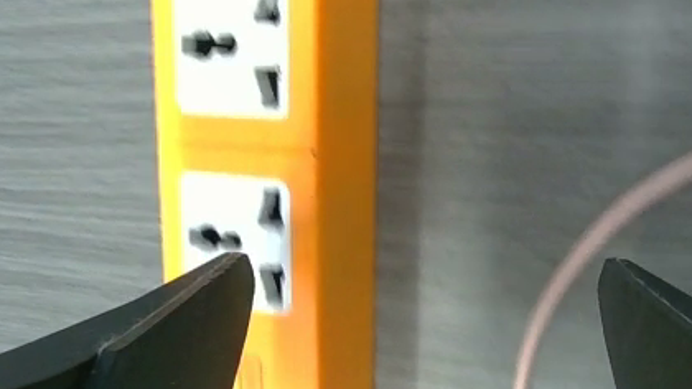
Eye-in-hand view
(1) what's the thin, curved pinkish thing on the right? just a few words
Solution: it looks like a cable
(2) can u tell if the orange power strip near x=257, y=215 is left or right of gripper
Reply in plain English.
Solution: Relative to the end effector, the orange power strip near x=257, y=215 falls on the left.
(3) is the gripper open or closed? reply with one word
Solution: open
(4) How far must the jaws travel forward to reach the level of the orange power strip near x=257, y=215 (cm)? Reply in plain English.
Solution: The forward offset of the orange power strip near x=257, y=215 from the gripper's fingertips along the gripper's axis is 1.7cm.
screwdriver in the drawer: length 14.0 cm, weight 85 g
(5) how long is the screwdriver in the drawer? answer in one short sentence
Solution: the screwdriver in the drawer is 14.0 cm long.
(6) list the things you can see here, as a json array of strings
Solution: ["orange power strip", "pinkish cable", "grey surface", "black gripper fingers"]
